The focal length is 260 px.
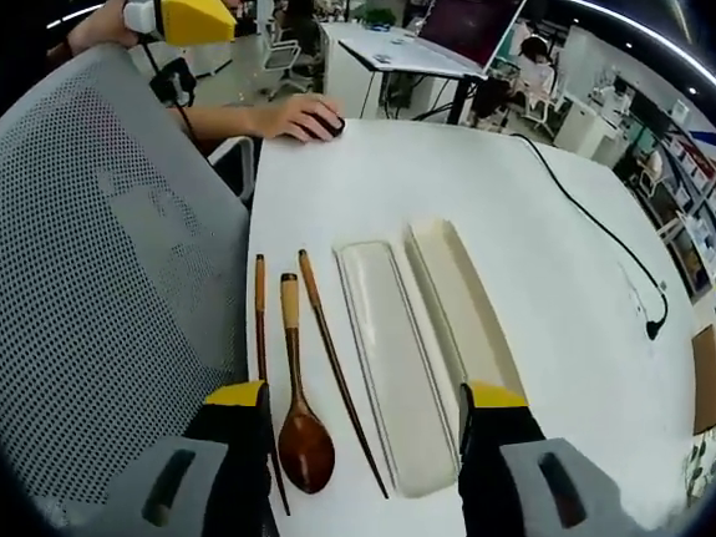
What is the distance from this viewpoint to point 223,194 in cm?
25.0

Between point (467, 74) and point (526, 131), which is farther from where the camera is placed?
point (526, 131)

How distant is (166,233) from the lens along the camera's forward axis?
0.516ft

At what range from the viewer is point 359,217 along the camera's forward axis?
294mm

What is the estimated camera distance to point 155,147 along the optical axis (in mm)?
148

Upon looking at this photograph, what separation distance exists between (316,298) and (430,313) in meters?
0.104

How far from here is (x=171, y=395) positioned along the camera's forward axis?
0.126 metres

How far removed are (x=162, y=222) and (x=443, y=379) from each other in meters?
0.257

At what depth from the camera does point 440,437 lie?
0.172 m

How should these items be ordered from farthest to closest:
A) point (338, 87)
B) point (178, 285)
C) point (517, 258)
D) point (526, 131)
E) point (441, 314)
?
1. point (526, 131)
2. point (338, 87)
3. point (517, 258)
4. point (441, 314)
5. point (178, 285)

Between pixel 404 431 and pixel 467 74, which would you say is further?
pixel 467 74

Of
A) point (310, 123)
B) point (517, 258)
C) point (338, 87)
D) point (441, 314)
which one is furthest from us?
point (338, 87)

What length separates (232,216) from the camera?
0.259m

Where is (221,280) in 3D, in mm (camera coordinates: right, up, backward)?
(-126, -11, -220)

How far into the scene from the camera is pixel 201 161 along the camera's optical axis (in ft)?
0.702

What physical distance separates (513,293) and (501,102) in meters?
2.407

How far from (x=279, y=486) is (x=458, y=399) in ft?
0.528

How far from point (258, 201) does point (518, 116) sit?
401.1cm

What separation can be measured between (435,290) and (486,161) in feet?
1.027

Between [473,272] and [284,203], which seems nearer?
[473,272]

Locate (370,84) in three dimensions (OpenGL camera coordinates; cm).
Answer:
(8.8, 131.3, -154.5)

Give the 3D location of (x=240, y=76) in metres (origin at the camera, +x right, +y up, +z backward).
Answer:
(-1.736, 2.848, -2.855)

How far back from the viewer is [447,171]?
368 mm
